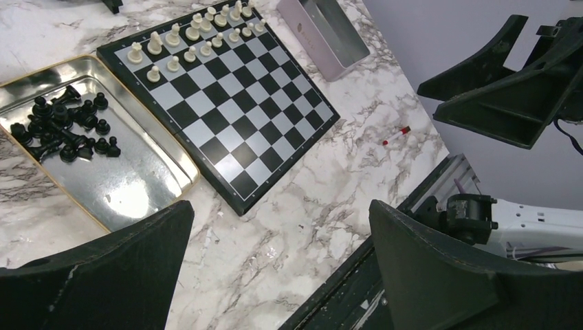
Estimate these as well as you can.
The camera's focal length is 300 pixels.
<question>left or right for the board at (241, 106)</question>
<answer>Left, as far as I can tell.</answer>
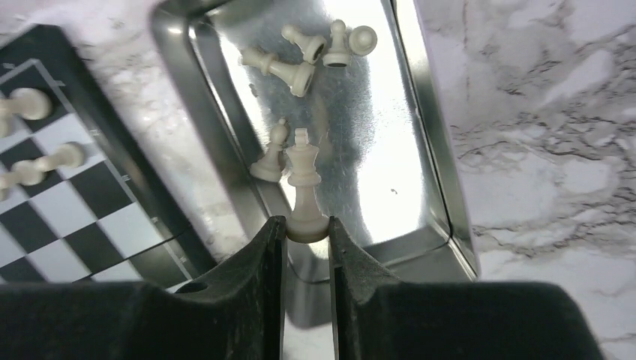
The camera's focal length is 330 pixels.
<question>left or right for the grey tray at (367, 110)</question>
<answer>Right, as far as I can tell.</answer>
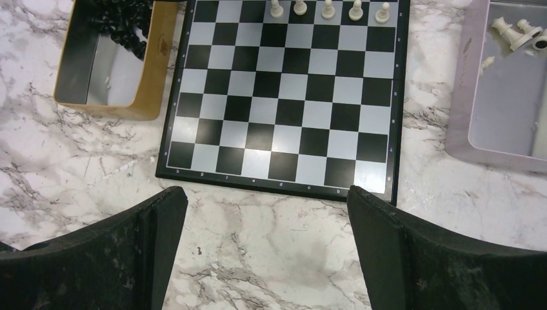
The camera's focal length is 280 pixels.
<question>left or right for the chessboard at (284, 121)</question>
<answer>Right, as far as I can tell.</answer>
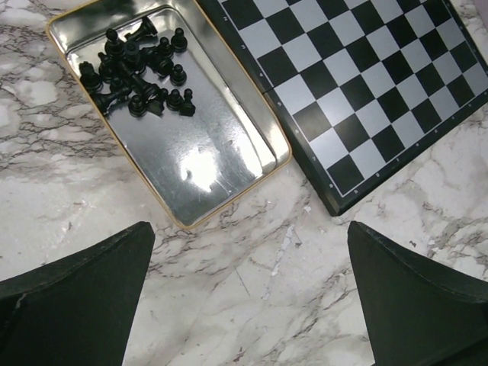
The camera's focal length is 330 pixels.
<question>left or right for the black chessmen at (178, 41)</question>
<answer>Left, as far as I can tell.</answer>
